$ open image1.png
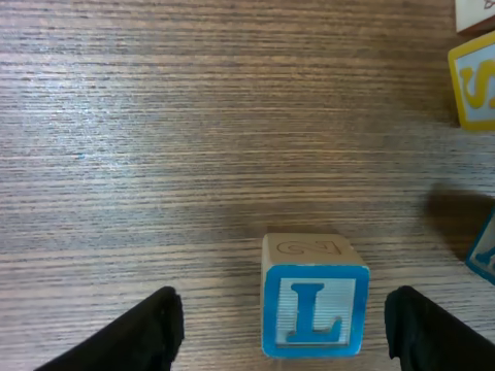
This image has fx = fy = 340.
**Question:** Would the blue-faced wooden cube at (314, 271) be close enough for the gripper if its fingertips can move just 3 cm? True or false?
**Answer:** true

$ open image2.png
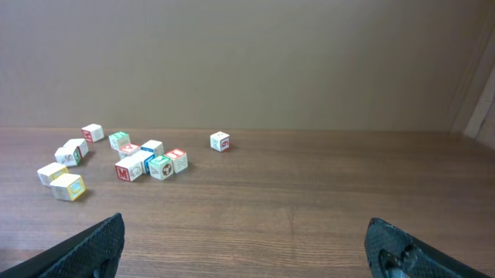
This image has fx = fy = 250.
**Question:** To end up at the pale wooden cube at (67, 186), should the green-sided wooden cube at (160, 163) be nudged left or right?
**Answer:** left

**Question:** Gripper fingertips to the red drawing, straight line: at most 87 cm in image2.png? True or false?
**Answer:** true

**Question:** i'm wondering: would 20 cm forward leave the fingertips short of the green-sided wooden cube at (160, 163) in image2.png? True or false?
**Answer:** true

